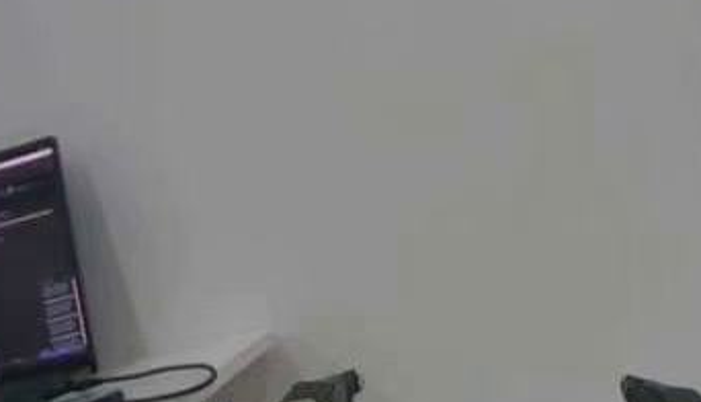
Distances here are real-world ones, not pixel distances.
Measure how far pixel x=226, y=325 and pixel x=261, y=21 are from each other.
Answer: 32.7cm
Depth reading at pixel x=261, y=21?
Answer: 73.4cm
For this image, determine the depth of pixel x=226, y=325.
Answer: 76.7cm
Measure the straight-line distance from pixel x=695, y=374 to pixel x=427, y=374.
Answer: 27.4cm
Estimate how far pixel x=175, y=364 lies from pixel x=568, y=85 in the physical scene.
Answer: 48.1cm
Could you estimate how far pixel x=695, y=374 is from the camera?
Answer: 62.1cm
What's the depth of pixel x=339, y=21 in this frame?
Answer: 70.9cm
Distance of pixel x=427, y=374 from the lens?
Answer: 70.3cm
